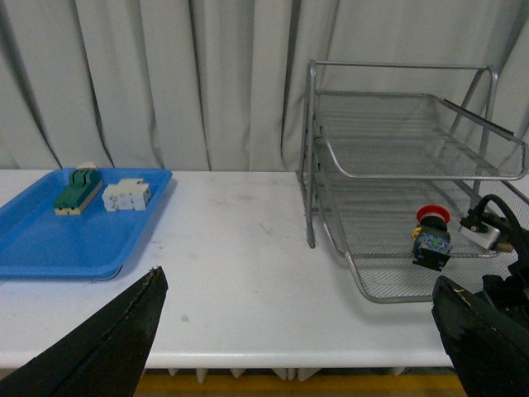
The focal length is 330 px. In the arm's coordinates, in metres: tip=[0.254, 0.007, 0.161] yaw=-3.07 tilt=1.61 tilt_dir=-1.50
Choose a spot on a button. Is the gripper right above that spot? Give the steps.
Button: at (431, 236)
Going straight down, the gripper lands: below the picture
Gap right in the picture ~ 0.188 m
Gap up in the picture ~ 0.238 m
Picture right, in the arm's axes = (cos(yaw), sin(yaw)) = (cos(-3.07), sin(-3.07)) = (-0.997, -0.072)
Picture up, in the arm's axes = (-sin(yaw), cos(yaw)) = (0.072, -0.997)
Move = gap right * picture right + gap up * picture up = 0.188 * (-0.997, -0.072) + 0.238 * (0.072, -0.997) = (-0.170, -0.251) m
Target = tip + move = (0.254, 0.007) + (-0.170, -0.251) = (0.084, -0.244) m
Length of the move = sqrt((-0.170)**2 + (-0.251)**2) = 0.303 m
Lined up (within 0.02 m)? 0.303 >= 0.02, so no
